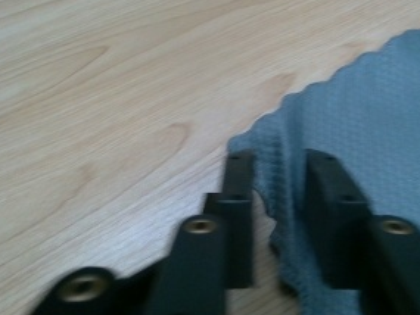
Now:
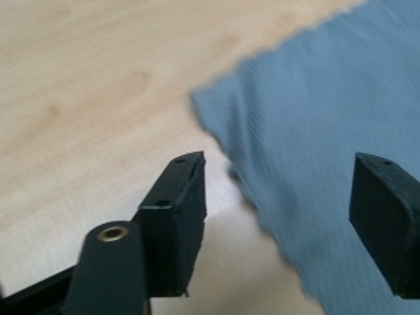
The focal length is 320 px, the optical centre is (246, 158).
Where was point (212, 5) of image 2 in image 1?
[258, 30]
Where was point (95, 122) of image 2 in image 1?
[128, 185]
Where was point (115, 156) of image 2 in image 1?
[150, 228]
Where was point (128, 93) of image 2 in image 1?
[165, 147]
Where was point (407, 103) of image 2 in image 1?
out of view
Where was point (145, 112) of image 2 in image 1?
[182, 172]
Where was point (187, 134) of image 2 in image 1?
hidden
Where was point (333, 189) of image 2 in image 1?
hidden
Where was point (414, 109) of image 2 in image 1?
out of view
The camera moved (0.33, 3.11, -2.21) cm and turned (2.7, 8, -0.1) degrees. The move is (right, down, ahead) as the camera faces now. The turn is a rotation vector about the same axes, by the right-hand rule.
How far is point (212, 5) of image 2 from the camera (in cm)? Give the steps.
Same point in image 1: (258, 30)
Lens distortion: small
Without the rotation = (258, 30) rotated by (-2.7, -8, 0.1) degrees = (214, 47)
Disparity in y = 47 - 5 = 42 px
Pixels from centre = 47 - 158 = -111 px
Depth = (focal length * move down - pixels from centre * move ahead) / disparity = (320 * 3.11 - (-111) * (-2.21)) / 42 = (995.2 - 245.31) / 42 = 749.89 / 42 = 17.9 cm
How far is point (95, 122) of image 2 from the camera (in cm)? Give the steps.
Same point in image 1: (128, 185)
Lens distortion: small
Without the rotation = (128, 185) rotated by (-2.7, -8, 0.1) degrees = (73, 202)
Disparity in y = 202 - 122 = 80 px
Pixels from centre = 202 - 158 = 44 px
Depth = (focal length * move down - pixels from centre * move ahead) / disparity = (320 * 3.11 - 44 * (-2.21)) / 80 = (995.2 - (-97.24)) / 80 = 1092.44 / 80 = 13.7 cm
